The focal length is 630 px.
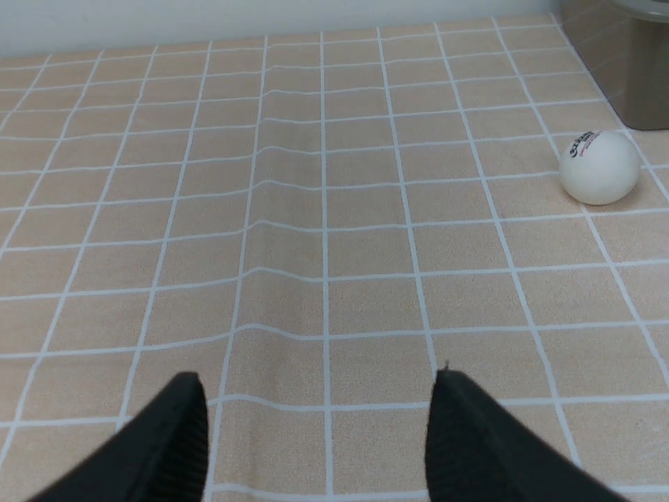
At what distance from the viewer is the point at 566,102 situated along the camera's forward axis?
43.0cm

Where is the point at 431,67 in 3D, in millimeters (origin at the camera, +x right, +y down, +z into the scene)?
(71, -136, 474)

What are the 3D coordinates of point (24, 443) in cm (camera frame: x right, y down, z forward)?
(-12.4, 7.7, 24.7)

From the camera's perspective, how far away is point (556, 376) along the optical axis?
0.271 meters

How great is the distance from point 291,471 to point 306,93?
0.293m

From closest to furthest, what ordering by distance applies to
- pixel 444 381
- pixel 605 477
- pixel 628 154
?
1. pixel 444 381
2. pixel 605 477
3. pixel 628 154

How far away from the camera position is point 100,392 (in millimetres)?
266

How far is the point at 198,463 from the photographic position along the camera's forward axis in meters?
0.107

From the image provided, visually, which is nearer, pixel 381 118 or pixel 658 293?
pixel 658 293

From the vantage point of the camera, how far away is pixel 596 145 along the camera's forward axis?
1.094 ft

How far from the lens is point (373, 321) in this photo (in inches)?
11.60

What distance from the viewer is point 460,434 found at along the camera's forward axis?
0.100 meters

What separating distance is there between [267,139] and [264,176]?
40mm

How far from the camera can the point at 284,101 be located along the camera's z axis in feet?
1.468

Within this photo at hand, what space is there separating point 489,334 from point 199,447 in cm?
20.4

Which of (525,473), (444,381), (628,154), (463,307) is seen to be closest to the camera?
(525,473)

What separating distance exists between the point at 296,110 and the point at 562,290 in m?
0.221

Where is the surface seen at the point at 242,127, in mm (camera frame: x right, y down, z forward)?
(-62, -84, 424)

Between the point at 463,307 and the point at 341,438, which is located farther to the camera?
the point at 463,307

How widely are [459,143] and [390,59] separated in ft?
0.401

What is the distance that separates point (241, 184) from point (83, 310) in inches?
4.77

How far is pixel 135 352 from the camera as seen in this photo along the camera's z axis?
0.925 ft

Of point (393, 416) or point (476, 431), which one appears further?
point (393, 416)
